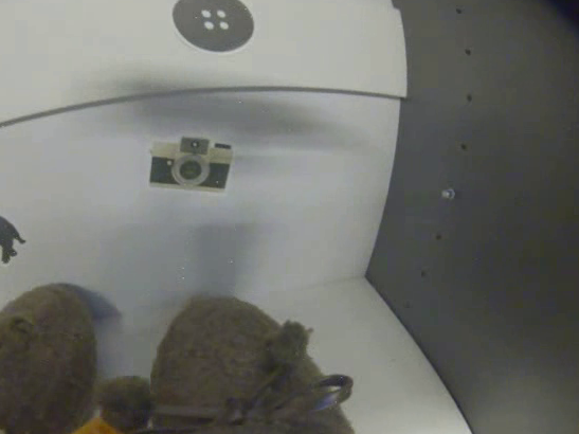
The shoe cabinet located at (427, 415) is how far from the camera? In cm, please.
14.3
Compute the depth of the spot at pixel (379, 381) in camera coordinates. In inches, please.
6.5
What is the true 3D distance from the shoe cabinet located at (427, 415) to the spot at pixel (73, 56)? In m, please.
0.269
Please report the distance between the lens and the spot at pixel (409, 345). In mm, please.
197
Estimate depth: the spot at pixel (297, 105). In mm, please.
180
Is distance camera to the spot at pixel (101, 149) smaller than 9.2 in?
yes
